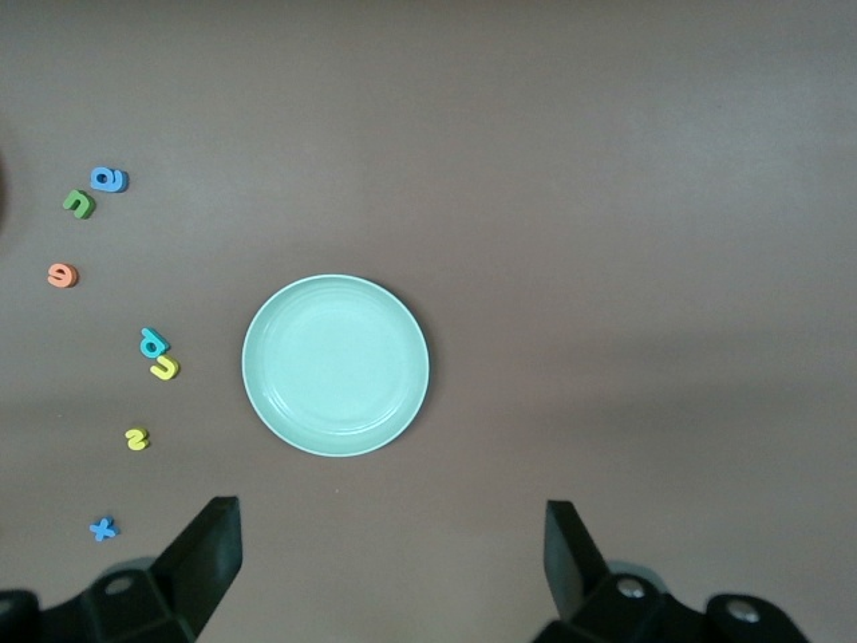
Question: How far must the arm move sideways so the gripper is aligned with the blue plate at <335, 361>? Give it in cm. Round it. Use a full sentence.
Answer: The sideways correction needed to align the end effector with the blue plate at <335, 361> is 9 centimetres left.

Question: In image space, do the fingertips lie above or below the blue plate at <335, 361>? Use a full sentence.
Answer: The fingertips appear below the blue plate at <335, 361> in the image.

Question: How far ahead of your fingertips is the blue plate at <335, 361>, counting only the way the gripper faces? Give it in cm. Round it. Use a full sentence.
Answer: For the fingertips to be even with the blue plate at <335, 361>, the arm must advance 41 centimetres.

